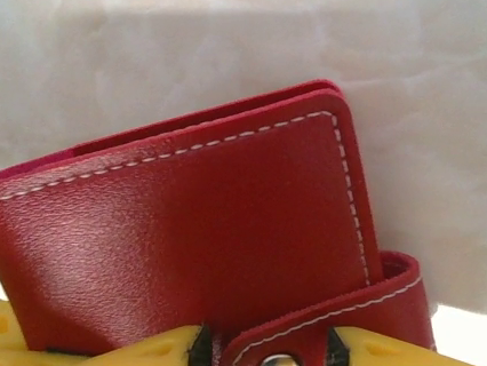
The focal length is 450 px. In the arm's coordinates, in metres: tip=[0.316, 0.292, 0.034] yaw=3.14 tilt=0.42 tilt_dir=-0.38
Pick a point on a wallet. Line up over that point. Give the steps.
Wallet: pixel (223, 217)
Going straight down, the gripper lands at: (270, 347)
Error right in the picture ≈ -0.008 m
Error up in the picture ≈ 0.029 m
Picture right, in the arm's axes = (cos(yaw), sin(yaw)) = (cos(3.14), sin(3.14)) = (-1.000, 0.002)
Picture up, in the arm's axes = (-sin(yaw), cos(yaw)) = (-0.002, -1.000)
Move = error right × picture right + error up × picture up = -0.008 × (-1.000, 0.002) + 0.029 × (-0.002, -1.000) = (0.008, -0.029) m
New position = tip + move = (0.316, 0.292) + (0.008, -0.029) = (0.324, 0.263) m
Distance to move = √(0.008² + (-0.029)²) = 0.030 m
Already lined up (within 0.02 m)? 0.030 ≥ 0.02, so no
